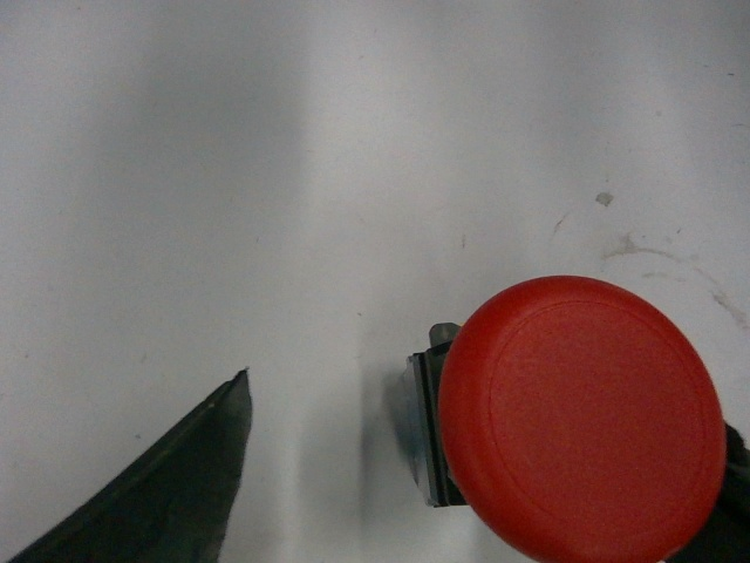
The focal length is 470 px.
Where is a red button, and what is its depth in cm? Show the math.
Position in the image: (581, 418)
Opposite edges: (438, 419), (722, 419)
Size in pixels = 722 - 438 = 284 px
Actual size ≈ 3.8 cm
Distance from the camera = focal length * actual size / size in pixels = 470 * 3.8 / 284 = 6.3 cm
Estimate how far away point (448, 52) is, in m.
0.163
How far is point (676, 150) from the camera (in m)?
0.156
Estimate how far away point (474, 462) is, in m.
0.061
